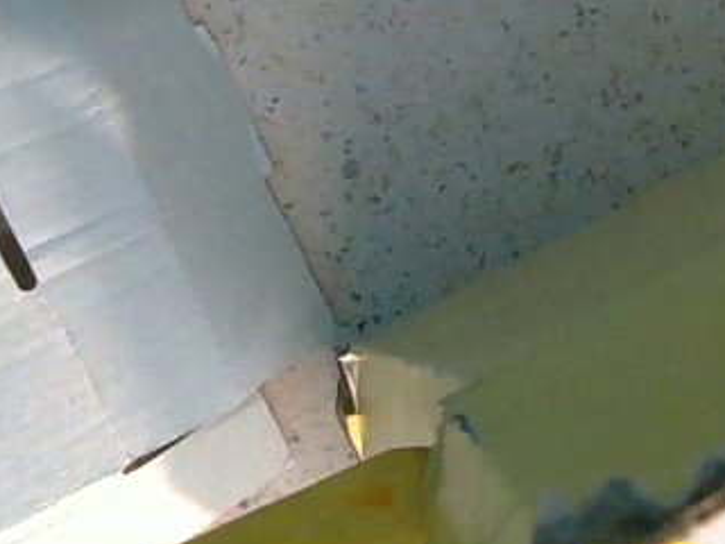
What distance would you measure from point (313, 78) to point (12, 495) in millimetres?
116

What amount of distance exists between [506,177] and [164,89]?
0.089m

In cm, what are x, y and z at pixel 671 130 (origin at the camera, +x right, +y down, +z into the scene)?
(8.6, -3.9, 23.6)

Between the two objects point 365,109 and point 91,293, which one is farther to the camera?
point 365,109

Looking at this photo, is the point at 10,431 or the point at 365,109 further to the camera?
the point at 365,109

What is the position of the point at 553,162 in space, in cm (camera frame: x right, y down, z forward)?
(5.1, -2.9, 23.1)

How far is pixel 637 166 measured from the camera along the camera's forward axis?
23.6cm

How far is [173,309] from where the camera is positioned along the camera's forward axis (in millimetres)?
205

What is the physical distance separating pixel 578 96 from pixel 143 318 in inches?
4.87

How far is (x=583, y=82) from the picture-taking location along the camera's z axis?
230 mm

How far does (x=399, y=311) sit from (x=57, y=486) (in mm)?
88

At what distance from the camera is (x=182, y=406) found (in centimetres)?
20.7

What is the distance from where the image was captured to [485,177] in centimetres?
22.8

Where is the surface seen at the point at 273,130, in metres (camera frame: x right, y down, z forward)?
(-0.022, -0.035, 0.217)

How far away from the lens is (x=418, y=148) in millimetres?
224

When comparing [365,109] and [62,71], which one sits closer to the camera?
[62,71]

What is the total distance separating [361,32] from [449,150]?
0.123 feet

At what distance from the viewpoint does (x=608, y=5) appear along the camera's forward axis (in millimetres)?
229

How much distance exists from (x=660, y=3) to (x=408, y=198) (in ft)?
0.292

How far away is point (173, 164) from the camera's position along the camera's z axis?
0.671 ft

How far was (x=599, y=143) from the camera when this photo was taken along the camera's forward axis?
23.3 centimetres
